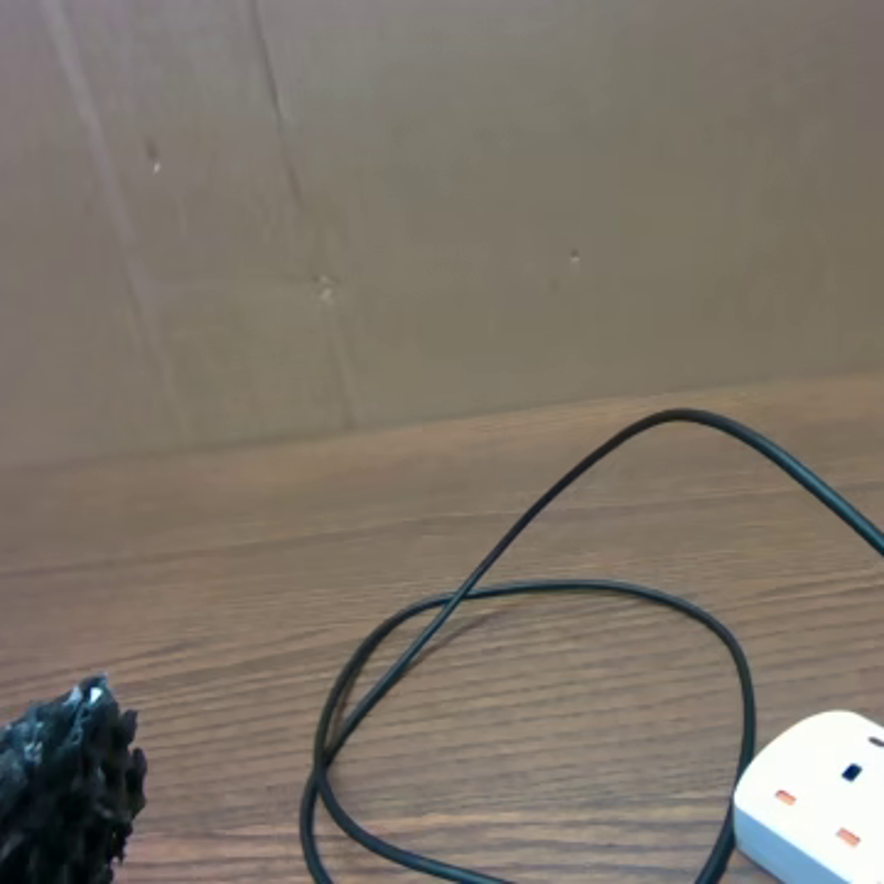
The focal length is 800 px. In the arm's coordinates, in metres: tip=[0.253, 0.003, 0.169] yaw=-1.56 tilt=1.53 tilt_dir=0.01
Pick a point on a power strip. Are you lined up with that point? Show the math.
Power strip: at (823, 791)
Spot straight below the gripper: below the image
Error right in the image ≈ 0.074 m
Error up in the image ≈ 0.111 m
Image right, in the arm's axes = (cos(yaw), sin(yaw)) = (cos(-1.56), sin(-1.56)) = (0.011, -1.000)
Image up, in the arm's axes = (-sin(yaw), cos(yaw)) = (1.000, 0.011)
Move = error right · image right + error up · image up = 0.074 · (0.011, -1.000) + 0.111 · (1.000, 0.011) = (0.112, -0.073) m
New position = tip + move = (0.253, 0.003) + (0.112, -0.073) = (0.365, -0.070) m
Length of the move = √(0.112² + (-0.073)²) = 0.134 m
Lined up (within 0.02 m)? 0.134 ≥ 0.02, so no
